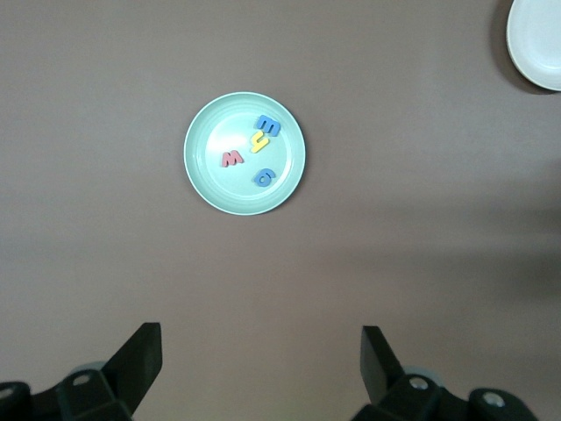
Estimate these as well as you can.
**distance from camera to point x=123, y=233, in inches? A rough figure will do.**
approx. 24 in

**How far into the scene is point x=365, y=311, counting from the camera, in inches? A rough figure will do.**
approx. 24 in

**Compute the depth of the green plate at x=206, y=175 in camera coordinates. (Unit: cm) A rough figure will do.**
approx. 58 cm

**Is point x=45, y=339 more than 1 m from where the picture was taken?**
nope

